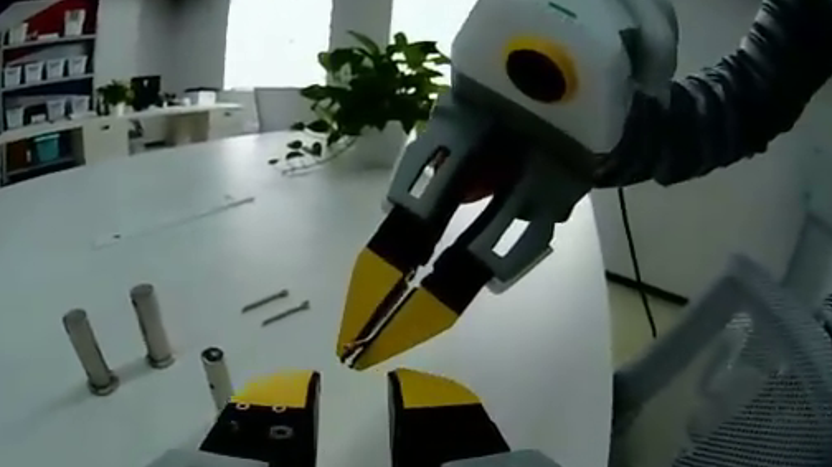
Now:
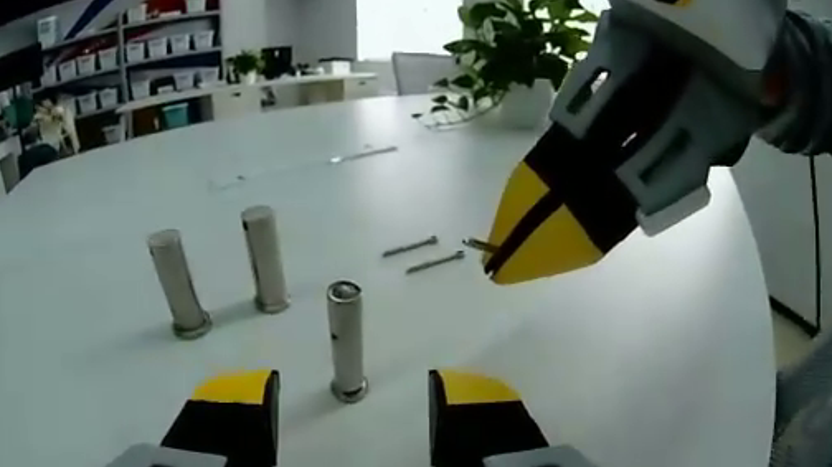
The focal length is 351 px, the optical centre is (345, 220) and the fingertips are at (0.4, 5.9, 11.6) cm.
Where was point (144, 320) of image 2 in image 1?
[59, 385]
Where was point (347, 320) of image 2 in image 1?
[218, 376]
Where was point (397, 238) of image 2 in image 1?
[254, 291]
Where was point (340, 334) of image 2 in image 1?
[215, 384]
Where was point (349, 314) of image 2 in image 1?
[218, 371]
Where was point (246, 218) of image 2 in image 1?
[135, 296]
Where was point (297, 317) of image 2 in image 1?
[182, 369]
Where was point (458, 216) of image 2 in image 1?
[309, 262]
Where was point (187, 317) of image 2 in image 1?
[98, 377]
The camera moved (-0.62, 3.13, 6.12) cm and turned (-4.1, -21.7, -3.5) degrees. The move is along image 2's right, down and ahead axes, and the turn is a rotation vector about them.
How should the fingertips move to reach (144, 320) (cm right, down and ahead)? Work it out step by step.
Same point in image 1: (59, 385)
Lens distortion: too large to triangulate
Depth: about 20.0 cm
Right of the camera: about -13.5 cm
Down from the camera: about 6.8 cm
Offset = (right, down, depth) - fingertips = (-13.5, 6.8, 20.0) - (0.4, 5.9, 11.6) = (-13.9, 0.9, 8.4) cm
Between the fingers? no
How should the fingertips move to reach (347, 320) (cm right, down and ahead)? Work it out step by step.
Same point in image 1: (218, 376)
Lens distortion: too large to triangulate
Depth: about 13.2 cm
Right of the camera = (x - centre x) * depth / focal length = (347 - 345) * 13.2 / 351 = 0.1 cm
Down from the camera = (y - centre y) * depth / focal length = (320 - 220) * 13.2 / 351 = 3.8 cm
Offset = (right, down, depth) - fingertips = (0.1, 3.8, 13.2) - (0.4, 5.9, 11.6) = (-0.3, -2.1, 1.6) cm
Between the fingers? no
